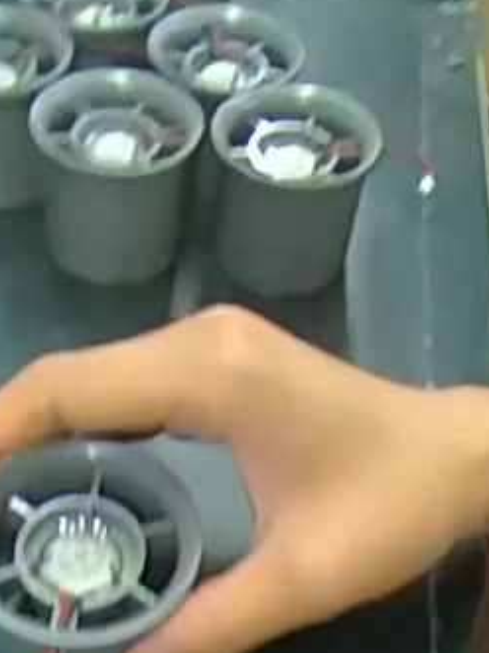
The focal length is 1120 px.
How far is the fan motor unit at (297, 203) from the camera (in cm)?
39.1
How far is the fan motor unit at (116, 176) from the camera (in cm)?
38.7
